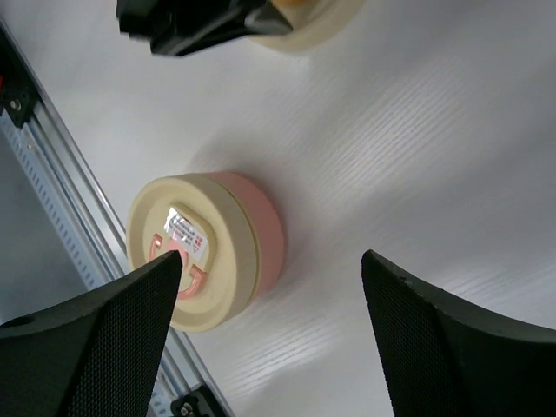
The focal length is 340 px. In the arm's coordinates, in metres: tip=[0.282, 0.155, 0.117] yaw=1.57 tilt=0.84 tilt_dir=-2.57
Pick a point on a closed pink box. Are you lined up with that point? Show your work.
Closed pink box: pixel (261, 233)
Spot straight below the gripper: (349, 215)
Offset right in the image: about -0.053 m
Offset up in the image: about -0.014 m
Image right, in the arm's axes = (cos(yaw), sin(yaw)) = (cos(1.57), sin(1.57)) = (0.001, 1.000)
Image up, in the arm's axes = (-sin(yaw), cos(yaw)) = (-1.000, 0.001)
Move = offset right * image right + offset up * image up = -0.053 * (0.001, 1.000) + (-0.014) * (-1.000, 0.001) = (0.014, -0.053) m
Target = tip + move = (0.282, 0.155) + (0.014, -0.053) = (0.296, 0.102) m
Distance to move = sqrt(0.014^2 + (-0.053)^2) = 0.055 m
Lined up (within 0.02 m)? 0.055 >= 0.02, so no
